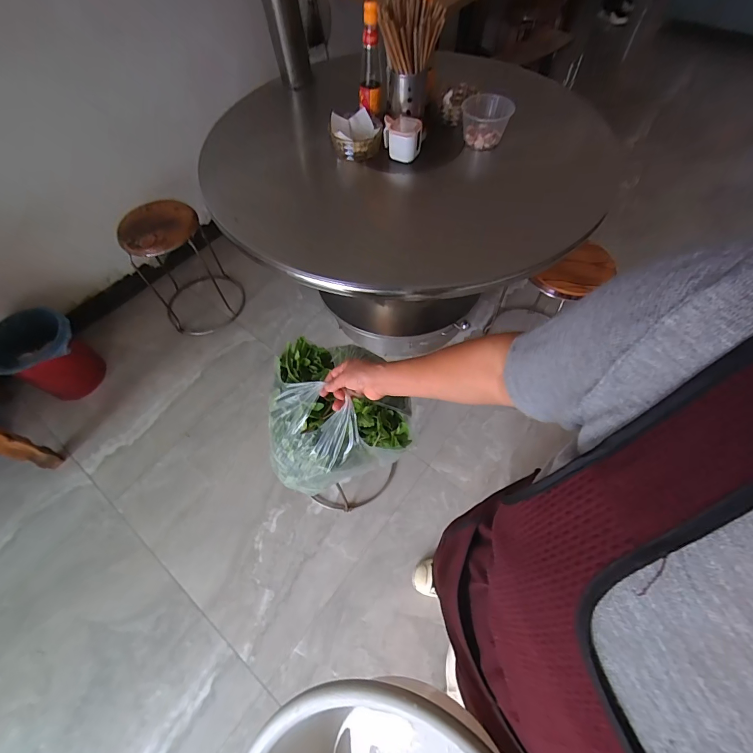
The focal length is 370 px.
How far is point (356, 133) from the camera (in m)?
1.009
